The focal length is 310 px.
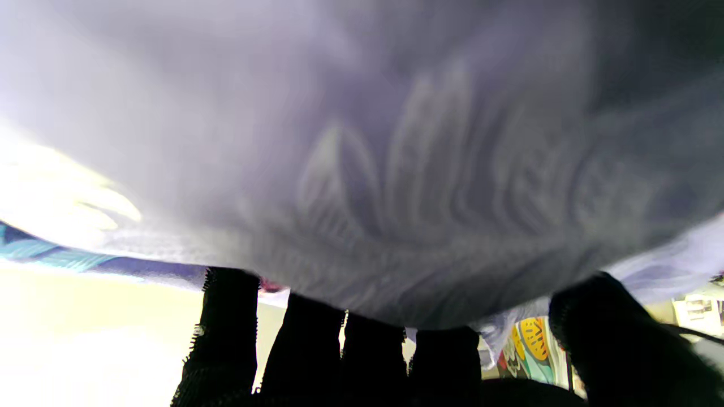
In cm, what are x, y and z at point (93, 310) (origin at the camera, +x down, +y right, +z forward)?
(17.4, -44.0, 51.6)

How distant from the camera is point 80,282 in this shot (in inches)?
20.23

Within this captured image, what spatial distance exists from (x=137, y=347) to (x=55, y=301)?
0.147m

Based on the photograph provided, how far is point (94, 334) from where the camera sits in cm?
50.9

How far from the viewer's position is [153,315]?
0.569m

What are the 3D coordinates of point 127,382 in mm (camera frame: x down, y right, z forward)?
(310, -400, 538)

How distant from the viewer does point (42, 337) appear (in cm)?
47.1

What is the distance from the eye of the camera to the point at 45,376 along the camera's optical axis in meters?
0.466

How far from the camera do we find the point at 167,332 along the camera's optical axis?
0.580 meters

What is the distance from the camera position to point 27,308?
47.0 cm

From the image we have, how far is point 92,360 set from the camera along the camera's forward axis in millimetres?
504

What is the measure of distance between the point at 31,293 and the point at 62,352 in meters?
0.105

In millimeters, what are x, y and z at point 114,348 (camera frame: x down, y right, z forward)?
(242, -411, 524)

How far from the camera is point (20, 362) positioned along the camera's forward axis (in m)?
0.451
